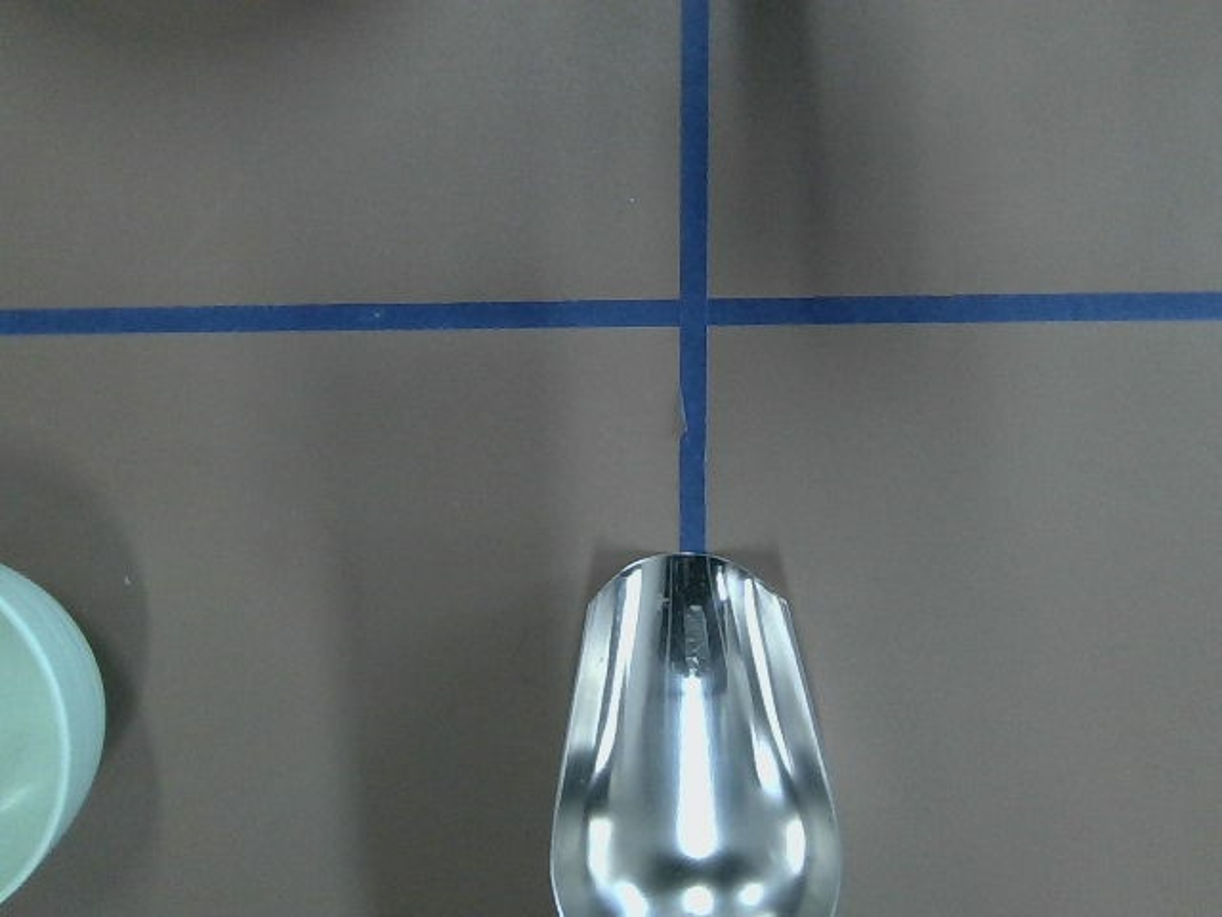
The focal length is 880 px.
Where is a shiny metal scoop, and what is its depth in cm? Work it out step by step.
Pixel: (697, 767)
Edge pixels: (566, 735), (816, 735)
Size in pixels = 816 − 566 = 250 px
Real size ≈ 9.0 cm
Distance = focal length × real size / size in pixels = 880 × 9.0 / 250 = 31.7 cm
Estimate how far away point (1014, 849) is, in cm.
33.2
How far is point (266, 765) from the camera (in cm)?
34.7
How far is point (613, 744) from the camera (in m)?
0.32
